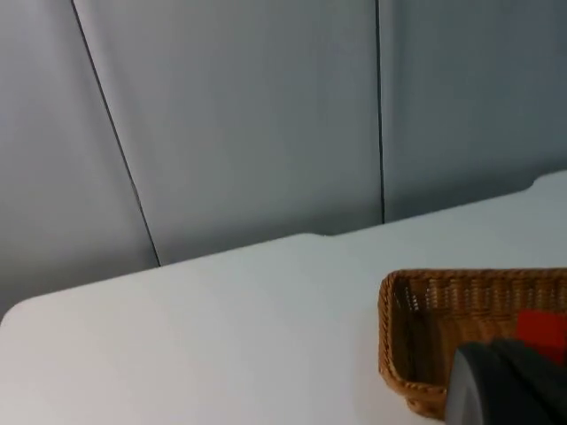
Please verify whether the lens is less than 42 cm from the cube seen at (542, 328).
Answer: no
How far into the scene is pixel (128, 86), counting from the camera?
Answer: 77 cm
Depth order question: does pixel (200, 288) come after pixel (528, 330) going away from the camera?
Answer: yes
is pixel (214, 356) further away than 200 cm from cam
Answer: no
Tell me the distance from the camera to pixel (341, 317).
Answer: 73 cm
